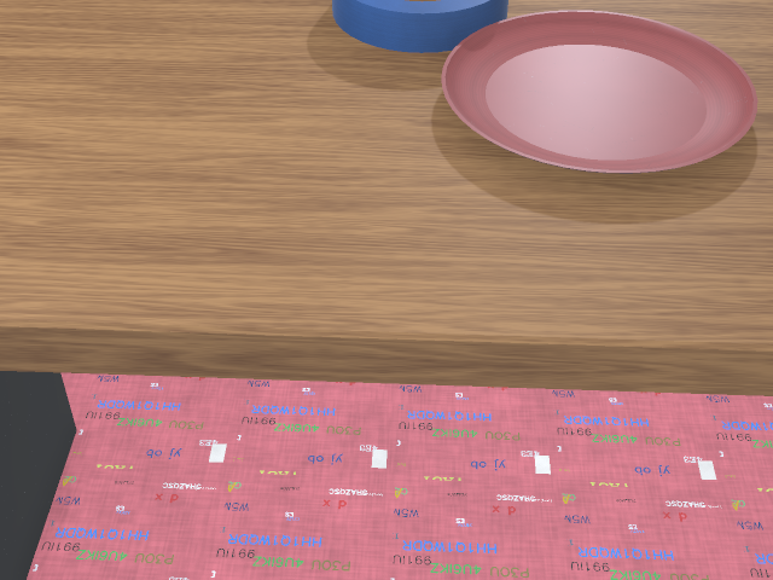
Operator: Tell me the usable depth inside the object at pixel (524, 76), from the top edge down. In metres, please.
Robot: 0.009 metres
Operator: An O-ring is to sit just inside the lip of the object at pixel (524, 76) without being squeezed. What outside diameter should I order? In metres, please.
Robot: 0.157 metres
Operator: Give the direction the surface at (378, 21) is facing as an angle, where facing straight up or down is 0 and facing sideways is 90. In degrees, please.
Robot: 90°
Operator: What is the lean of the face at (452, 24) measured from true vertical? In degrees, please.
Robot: 0°
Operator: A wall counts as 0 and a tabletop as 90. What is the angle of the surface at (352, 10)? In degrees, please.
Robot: 0°
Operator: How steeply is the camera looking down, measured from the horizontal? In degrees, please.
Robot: 41°
